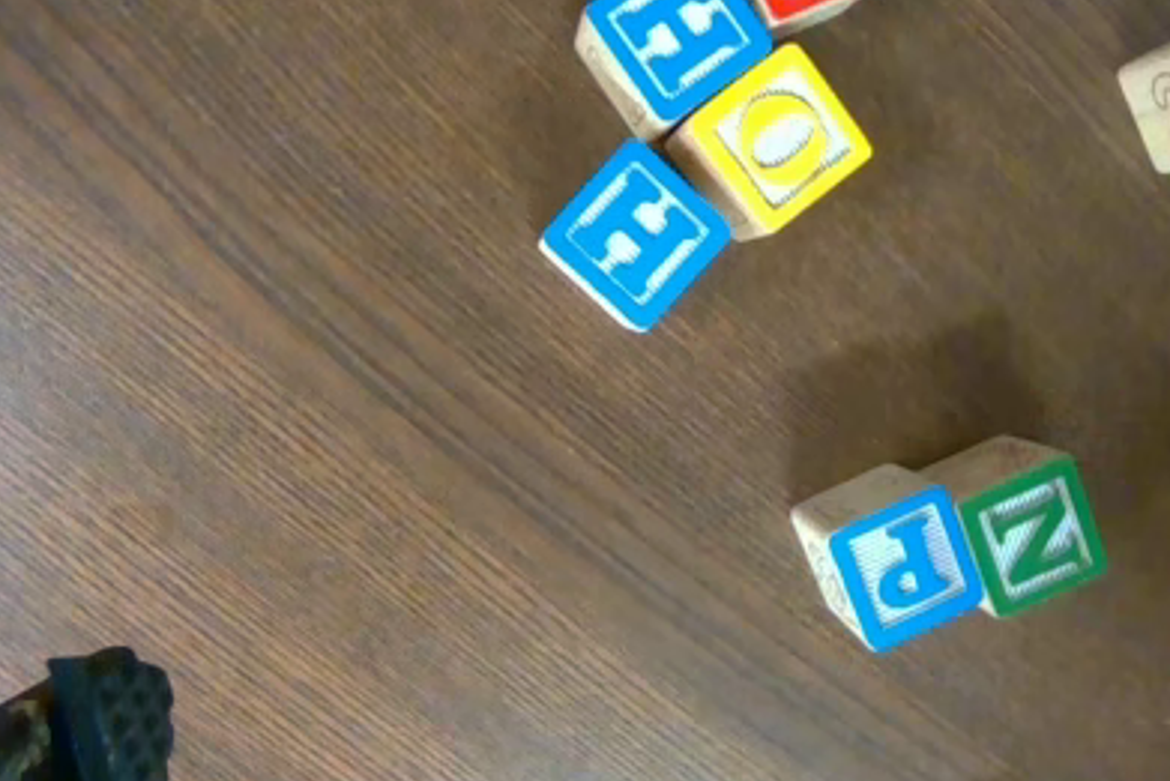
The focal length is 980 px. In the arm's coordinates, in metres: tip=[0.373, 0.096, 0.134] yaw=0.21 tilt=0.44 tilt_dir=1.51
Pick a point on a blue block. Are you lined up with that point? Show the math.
Blue block: pixel (902, 558)
Where the gripper would land: (568, 476)
Error right in the image ≈ 0.074 m
Error up in the image ≈ -0.015 m
Image right, in the arm's axes = (cos(yaw), sin(yaw)) = (cos(0.21), sin(0.21)) = (0.978, 0.208)
Image up, in the arm's axes = (-sin(yaw), cos(yaw)) = (-0.208, 0.978)
Move = error right · image right + error up · image up = 0.074 · (0.978, 0.208) + (-0.015) · (-0.208, 0.978) = (0.075, 0.001) m
New position = tip + move = (0.373, 0.096) + (0.075, 0.001) = (0.448, 0.097) m
Distance to move = √(0.075² + 0.001²) = 0.075 m
Lined up (within 0.02 m)? 0.075 ≥ 0.02, so no
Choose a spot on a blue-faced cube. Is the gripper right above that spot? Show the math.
Blue-faced cube: pixel (635, 237)
Where the gripper would land: (568, 476)
Error right in the image ≈ 0.013 m
Error up in the image ≈ 0.055 m
Image right, in the arm's axes = (cos(yaw), sin(yaw)) = (cos(0.21), sin(0.21)) = (0.978, 0.208)
Image up, in the arm's axes = (-sin(yaw), cos(yaw)) = (-0.208, 0.978)
Move = error right · image right + error up · image up = 0.013 · (0.978, 0.208) + 0.055 · (-0.208, 0.978) = (0.001, 0.056) m
New position = tip + move = (0.373, 0.096) + (0.001, 0.056) = (0.374, 0.152) m
Distance to move = √(0.001² + 0.056²) = 0.056 m
Lined up (within 0.02 m)? 0.056 ≥ 0.02, so no
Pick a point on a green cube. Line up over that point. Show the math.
Green cube: pixel (1015, 486)
Where the gripper would land: (568, 476)
Error right in the image ≈ 0.099 m
Error up in the image ≈ 0.001 m
Image right, in the arm's axes = (cos(yaw), sin(yaw)) = (cos(0.21), sin(0.21)) = (0.978, 0.208)
Image up, in the arm's axes = (-sin(yaw), cos(yaw)) = (-0.208, 0.978)
Move = error right · image right + error up · image up = 0.099 · (0.978, 0.208) + 0.001 · (-0.208, 0.978) = (0.097, 0.022) m
New position = tip + move = (0.373, 0.096) + (0.097, 0.022) = (0.470, 0.118) m
Distance to move = √(0.097² + 0.022²) = 0.099 m
Lined up before the move (within 0.02 m)? 0.099 ≥ 0.02, so no
